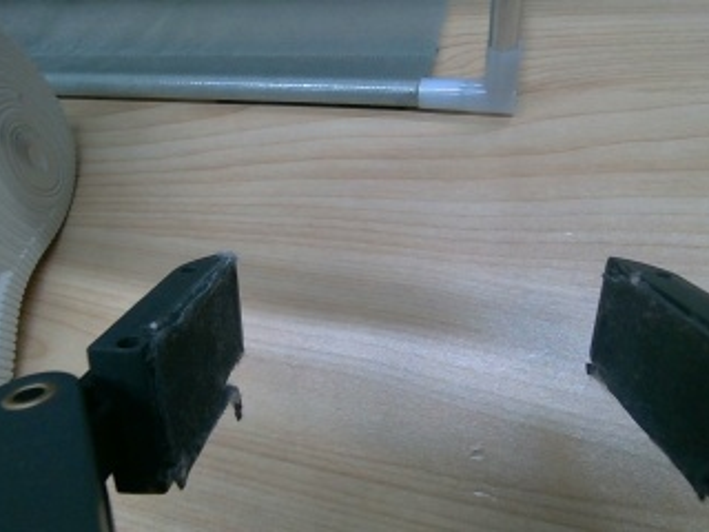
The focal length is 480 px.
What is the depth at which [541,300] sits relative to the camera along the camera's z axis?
0.135m

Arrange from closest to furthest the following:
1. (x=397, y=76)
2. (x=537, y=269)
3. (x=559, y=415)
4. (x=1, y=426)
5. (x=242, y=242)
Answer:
(x=1, y=426), (x=559, y=415), (x=537, y=269), (x=242, y=242), (x=397, y=76)

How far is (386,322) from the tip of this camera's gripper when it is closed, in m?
0.030

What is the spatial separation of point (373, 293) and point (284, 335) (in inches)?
1.14

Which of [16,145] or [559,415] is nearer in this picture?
[559,415]

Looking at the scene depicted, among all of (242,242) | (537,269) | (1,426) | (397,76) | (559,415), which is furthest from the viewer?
(397,76)

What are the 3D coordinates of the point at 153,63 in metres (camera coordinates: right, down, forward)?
(-0.092, -0.094, 0.225)

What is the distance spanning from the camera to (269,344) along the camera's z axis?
14.3 centimetres

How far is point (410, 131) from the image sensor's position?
0.178 meters

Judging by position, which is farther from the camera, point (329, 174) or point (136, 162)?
point (136, 162)

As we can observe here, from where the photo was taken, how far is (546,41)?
0.192m

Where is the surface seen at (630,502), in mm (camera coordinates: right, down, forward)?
(63, 54, 106)

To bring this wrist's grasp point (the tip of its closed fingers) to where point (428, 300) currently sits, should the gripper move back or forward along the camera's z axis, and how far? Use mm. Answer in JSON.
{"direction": "forward", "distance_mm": 29}

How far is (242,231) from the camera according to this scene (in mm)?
168

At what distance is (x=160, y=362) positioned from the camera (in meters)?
0.069

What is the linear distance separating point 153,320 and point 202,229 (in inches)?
4.04

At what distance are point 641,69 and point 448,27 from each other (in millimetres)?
80

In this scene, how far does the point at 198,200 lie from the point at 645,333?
15.0 cm

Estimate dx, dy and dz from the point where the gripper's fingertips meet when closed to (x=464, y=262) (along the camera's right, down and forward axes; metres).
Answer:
(0.020, -0.007, 0.034)

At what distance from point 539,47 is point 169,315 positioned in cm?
18.2

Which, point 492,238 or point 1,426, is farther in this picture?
point 492,238

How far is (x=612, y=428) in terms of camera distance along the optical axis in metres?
0.114

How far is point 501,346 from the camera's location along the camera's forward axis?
13.0cm

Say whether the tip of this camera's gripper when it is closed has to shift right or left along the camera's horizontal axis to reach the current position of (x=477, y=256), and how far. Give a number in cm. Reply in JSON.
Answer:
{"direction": "right", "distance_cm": 2.4}

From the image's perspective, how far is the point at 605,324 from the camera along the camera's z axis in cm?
9.1

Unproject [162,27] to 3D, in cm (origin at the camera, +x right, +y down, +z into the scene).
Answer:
(-9.5, -11.9, 24.3)

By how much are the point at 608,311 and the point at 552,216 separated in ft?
0.217
